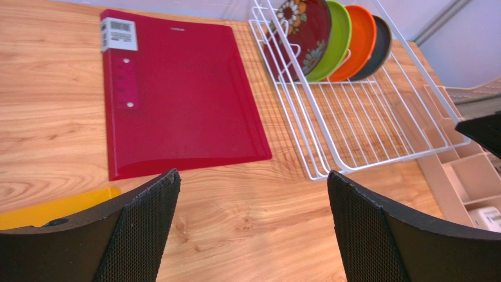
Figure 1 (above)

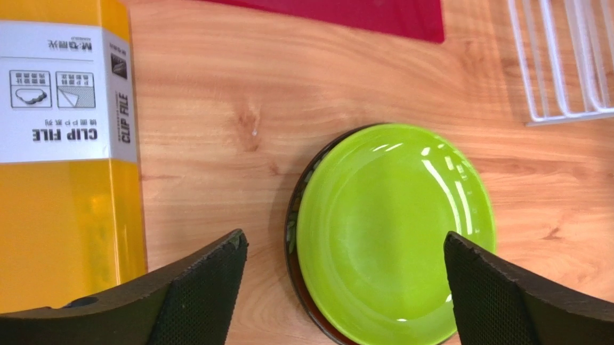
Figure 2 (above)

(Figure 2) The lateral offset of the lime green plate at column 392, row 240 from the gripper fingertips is 3.3 cm to the right.
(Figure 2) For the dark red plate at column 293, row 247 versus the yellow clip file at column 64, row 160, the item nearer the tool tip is the dark red plate.
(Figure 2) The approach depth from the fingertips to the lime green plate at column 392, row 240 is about 5.1 cm.
